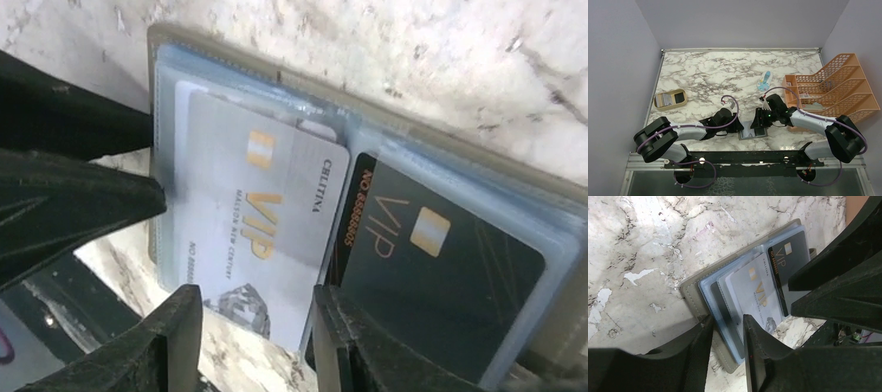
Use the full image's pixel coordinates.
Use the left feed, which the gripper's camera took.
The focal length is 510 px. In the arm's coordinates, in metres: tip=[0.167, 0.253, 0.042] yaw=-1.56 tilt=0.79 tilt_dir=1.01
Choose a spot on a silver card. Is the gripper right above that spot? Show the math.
Silver card: at (250, 216)
Where the gripper would land: (303, 264)
Error right in the picture ≈ -0.020 m
Error up in the picture ≈ 0.012 m
Picture right, in the arm's axes = (cos(yaw), sin(yaw)) = (cos(-1.56), sin(-1.56)) = (0.011, -1.000)
Picture up, in the arm's axes = (-sin(yaw), cos(yaw)) = (1.000, 0.011)
Move = error right * picture right + error up * picture up = -0.020 * (0.011, -1.000) + 0.012 * (1.000, 0.011) = (0.012, 0.020) m
Target = tip + move = (0.167, 0.253) + (0.012, 0.020) = (0.179, 0.273) m
Length of the move = sqrt(0.012^2 + 0.020^2) = 0.023 m
Lined up (within 0.02 m)? 0.023 >= 0.02, so no
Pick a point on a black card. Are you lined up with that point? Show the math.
Black card: at (439, 269)
Where the gripper would land: (303, 264)
Error right in the picture ≈ 0.044 m
Error up in the picture ≈ 0.016 m
Picture right, in the arm's axes = (cos(yaw), sin(yaw)) = (cos(-1.56), sin(-1.56)) = (0.011, -1.000)
Picture up, in the arm's axes = (-sin(yaw), cos(yaw)) = (1.000, 0.011)
Move = error right * picture right + error up * picture up = 0.044 * (0.011, -1.000) + 0.016 * (1.000, 0.011) = (0.016, -0.044) m
Target = tip + move = (0.167, 0.253) + (0.016, -0.044) = (0.183, 0.209) m
Length of the move = sqrt(0.016^2 + (-0.044)^2) = 0.047 m
Lined up (within 0.02 m)? 0.047 >= 0.02, so no
